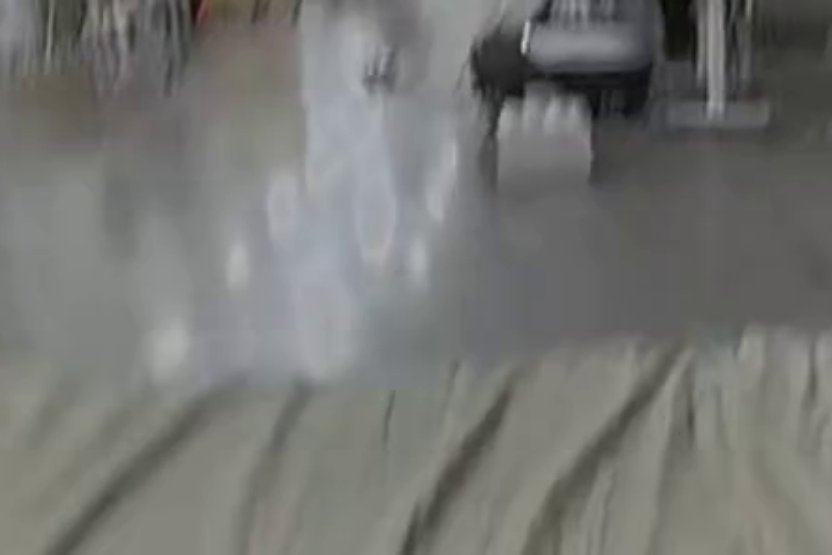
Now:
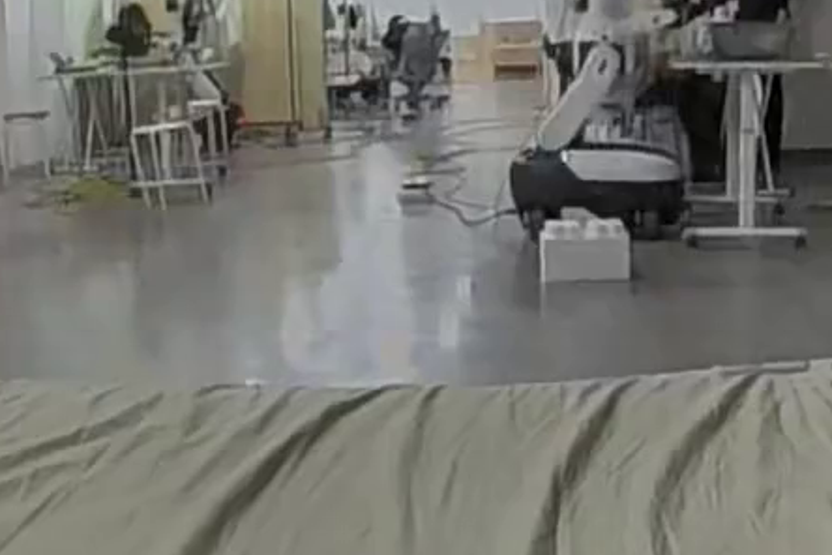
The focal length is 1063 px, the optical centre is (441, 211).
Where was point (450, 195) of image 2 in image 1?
[415, 78]
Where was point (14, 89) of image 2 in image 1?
out of view
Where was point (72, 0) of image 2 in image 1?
out of view
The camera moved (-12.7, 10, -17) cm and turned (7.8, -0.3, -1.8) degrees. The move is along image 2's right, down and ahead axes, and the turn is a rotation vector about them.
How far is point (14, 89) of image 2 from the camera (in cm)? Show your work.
Same point in image 1: out of view, so can't triangulate
Estimated depth ≈ 697.5 cm
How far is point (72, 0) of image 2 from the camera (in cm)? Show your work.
Same point in image 1: out of view, so can't triangulate
Estimated depth ≈ 757.3 cm
